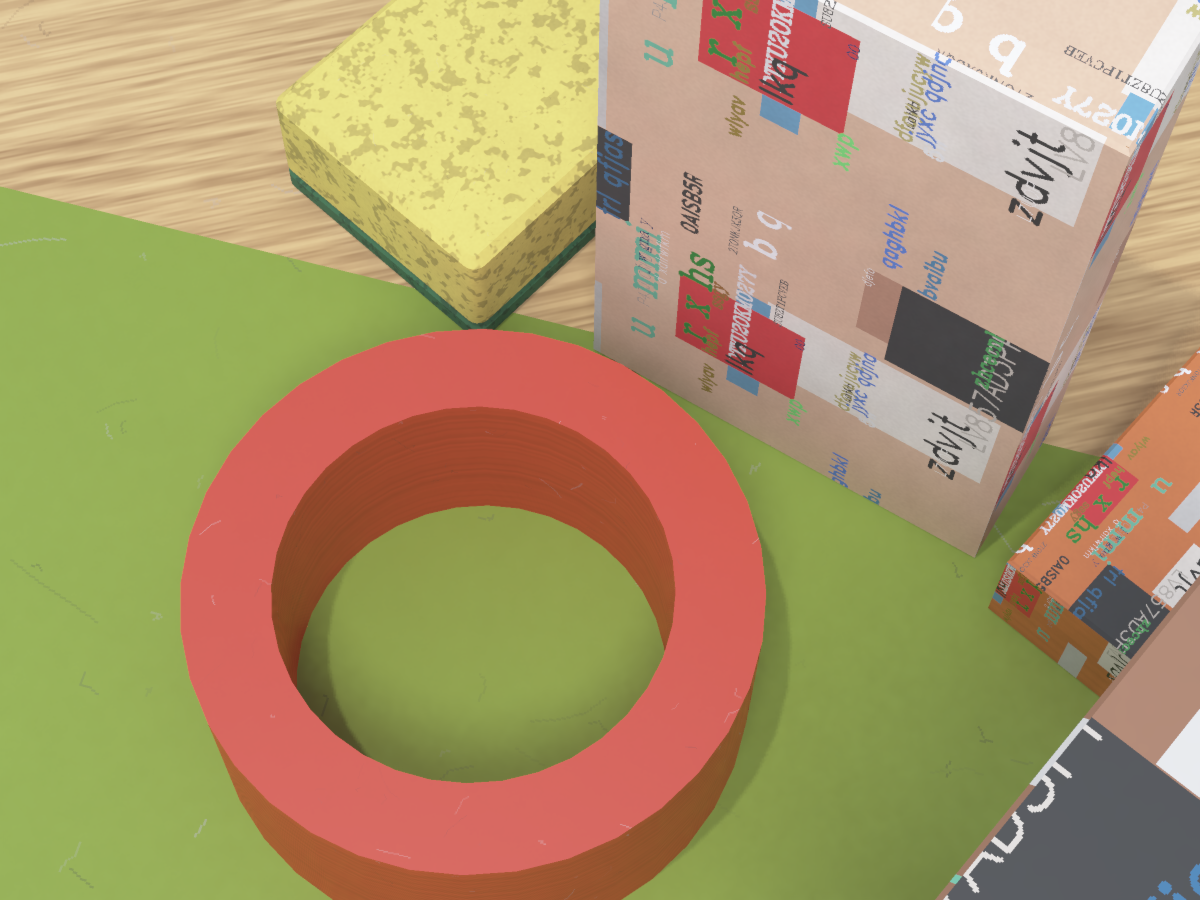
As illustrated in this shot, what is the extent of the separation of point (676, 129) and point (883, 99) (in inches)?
2.14

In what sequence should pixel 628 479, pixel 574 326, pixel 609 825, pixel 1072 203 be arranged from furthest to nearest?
pixel 574 326
pixel 628 479
pixel 609 825
pixel 1072 203

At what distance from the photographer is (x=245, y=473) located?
18.66 inches

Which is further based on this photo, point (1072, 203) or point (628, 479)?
point (628, 479)

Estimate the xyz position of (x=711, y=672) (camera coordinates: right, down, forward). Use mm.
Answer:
(21, 41, 458)

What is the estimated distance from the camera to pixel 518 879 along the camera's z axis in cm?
44.7

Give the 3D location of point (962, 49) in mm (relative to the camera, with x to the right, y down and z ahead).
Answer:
(56, -62, 382)

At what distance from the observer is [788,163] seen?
43.1 cm

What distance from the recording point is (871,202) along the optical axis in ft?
1.400

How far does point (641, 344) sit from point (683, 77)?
0.347 feet

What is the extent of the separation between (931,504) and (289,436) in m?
0.133

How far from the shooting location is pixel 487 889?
0.451 meters

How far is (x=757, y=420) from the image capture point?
1.716 ft

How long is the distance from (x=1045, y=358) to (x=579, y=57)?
0.143 m

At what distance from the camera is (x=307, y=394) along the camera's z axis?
0.481 m

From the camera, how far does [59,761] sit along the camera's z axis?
1.639 ft

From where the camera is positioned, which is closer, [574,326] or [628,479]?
[628,479]

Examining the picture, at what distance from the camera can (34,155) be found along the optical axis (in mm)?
560

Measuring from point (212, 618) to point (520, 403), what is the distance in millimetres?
72

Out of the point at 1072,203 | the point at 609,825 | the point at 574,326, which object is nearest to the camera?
the point at 1072,203

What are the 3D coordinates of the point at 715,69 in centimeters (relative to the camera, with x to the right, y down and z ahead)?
(2.0, -6.5, 41.9)

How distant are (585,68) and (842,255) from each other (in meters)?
0.107
